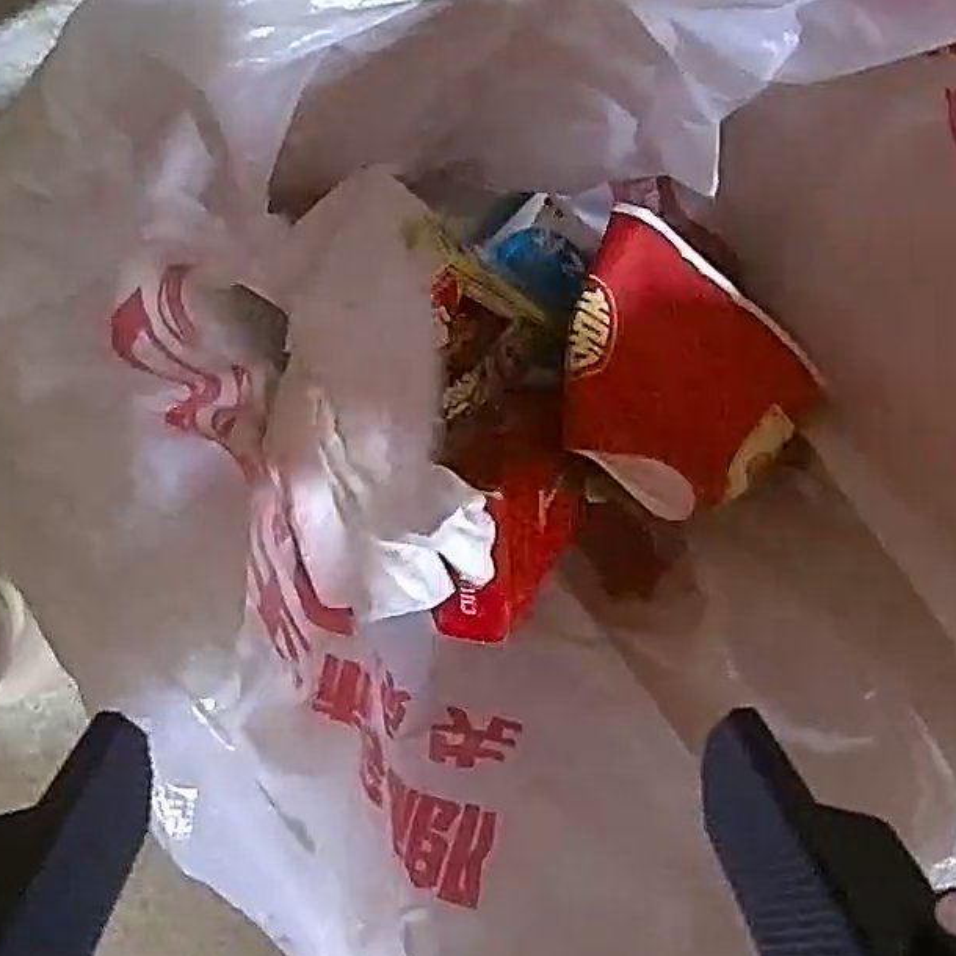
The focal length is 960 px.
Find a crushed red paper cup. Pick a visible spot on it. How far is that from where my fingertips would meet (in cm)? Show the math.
Where the fingertips would meet: pixel (421, 725), depth ≈ 13.1 cm
Crushed red paper cup: pixel (687, 387), depth ≈ 28.7 cm
Ahead = object depth - fingertip depth = 28.7 - 13.1 = 15.6 cm
Right of the fingertips ≈ 8.1 cm
Down from the fingertips ≈ -6.2 cm
Straight-line distance = √(ahead² + right² + down²) = √(15.6² + 8.1² + (-6.2)²) = 18.6 cm
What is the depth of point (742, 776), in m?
0.103
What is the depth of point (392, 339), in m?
0.269
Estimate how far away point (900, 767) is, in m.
0.205
